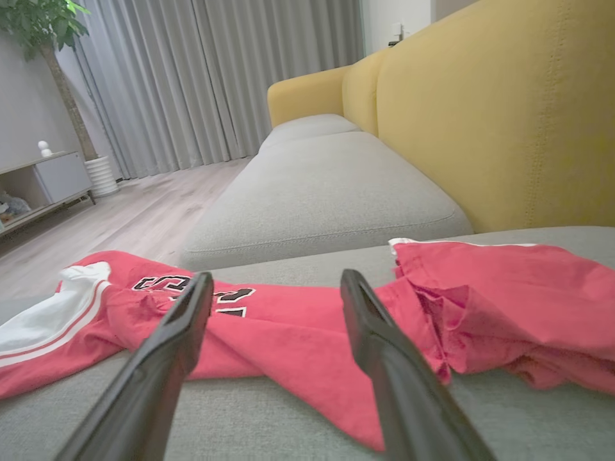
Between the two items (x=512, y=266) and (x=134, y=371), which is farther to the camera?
(x=512, y=266)

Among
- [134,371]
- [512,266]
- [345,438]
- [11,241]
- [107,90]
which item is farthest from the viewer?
[107,90]

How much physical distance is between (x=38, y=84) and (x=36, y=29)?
0.45 metres

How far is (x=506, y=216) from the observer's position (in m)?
0.56

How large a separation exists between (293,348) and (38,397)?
216mm

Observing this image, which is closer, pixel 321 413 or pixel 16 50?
pixel 321 413

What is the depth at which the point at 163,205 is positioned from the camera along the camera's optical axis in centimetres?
225.5

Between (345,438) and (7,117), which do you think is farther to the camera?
(7,117)

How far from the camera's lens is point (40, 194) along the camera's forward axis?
86.22 inches

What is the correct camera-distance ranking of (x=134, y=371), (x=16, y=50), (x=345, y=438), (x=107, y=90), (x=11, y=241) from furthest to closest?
(x=107, y=90) → (x=16, y=50) → (x=11, y=241) → (x=345, y=438) → (x=134, y=371)

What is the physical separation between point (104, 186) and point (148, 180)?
1.642ft

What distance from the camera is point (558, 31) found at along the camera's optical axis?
441 millimetres

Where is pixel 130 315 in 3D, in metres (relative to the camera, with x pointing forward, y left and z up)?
(0.244, 0.147, -0.071)

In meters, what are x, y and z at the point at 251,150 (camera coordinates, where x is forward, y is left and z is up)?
(3.612, 0.641, 0.908)

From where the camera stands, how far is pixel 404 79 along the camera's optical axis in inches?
41.11

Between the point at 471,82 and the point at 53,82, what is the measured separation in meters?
3.70

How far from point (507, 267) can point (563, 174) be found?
33.1 cm

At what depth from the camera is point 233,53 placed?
10.736 feet

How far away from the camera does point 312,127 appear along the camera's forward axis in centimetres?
194.1

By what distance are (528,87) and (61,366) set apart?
0.65 m

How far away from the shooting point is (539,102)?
1.546 ft

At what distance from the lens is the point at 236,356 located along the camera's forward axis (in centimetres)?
21.6

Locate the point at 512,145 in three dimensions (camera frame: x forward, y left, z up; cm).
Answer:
(52.4, -31.2, 13.0)
